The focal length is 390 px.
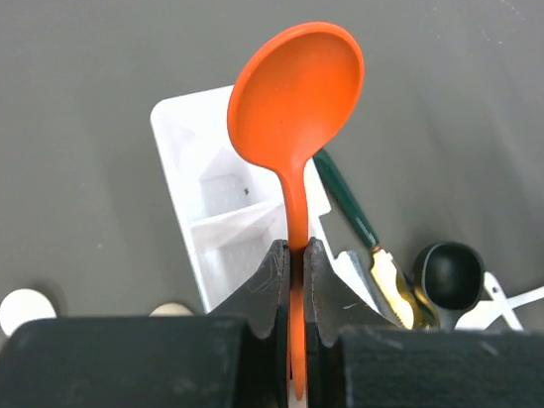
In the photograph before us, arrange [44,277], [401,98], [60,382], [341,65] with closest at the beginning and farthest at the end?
[60,382] → [341,65] → [44,277] → [401,98]

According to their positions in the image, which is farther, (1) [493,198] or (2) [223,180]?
(1) [493,198]

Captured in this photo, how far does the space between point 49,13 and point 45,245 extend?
0.544 feet

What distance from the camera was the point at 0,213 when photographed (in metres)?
0.243

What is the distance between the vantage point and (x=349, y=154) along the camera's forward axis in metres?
0.287

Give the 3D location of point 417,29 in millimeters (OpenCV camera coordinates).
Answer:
(127, -152, 326)

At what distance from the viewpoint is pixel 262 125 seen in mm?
115

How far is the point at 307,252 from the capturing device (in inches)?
5.05

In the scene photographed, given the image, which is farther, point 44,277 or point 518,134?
point 518,134

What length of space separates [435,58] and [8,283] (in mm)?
351

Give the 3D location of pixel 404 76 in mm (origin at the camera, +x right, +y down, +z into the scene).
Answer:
(110, -105, 312)

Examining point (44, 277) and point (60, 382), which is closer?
point (60, 382)

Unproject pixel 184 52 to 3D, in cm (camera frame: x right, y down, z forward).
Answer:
(-6.4, -11.2, 28.8)

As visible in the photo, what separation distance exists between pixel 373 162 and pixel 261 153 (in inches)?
7.38

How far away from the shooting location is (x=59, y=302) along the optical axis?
236 mm

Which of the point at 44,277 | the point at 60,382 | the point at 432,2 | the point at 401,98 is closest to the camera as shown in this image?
the point at 60,382

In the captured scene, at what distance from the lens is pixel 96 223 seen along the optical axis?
0.250 m

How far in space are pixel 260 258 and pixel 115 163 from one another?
11.4 cm

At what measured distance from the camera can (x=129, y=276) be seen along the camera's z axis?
0.803 feet

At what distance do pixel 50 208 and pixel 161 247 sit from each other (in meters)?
0.072

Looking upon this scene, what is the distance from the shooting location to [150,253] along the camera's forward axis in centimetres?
25.0

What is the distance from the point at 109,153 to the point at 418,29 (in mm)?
271

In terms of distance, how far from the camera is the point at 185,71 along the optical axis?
0.284 m
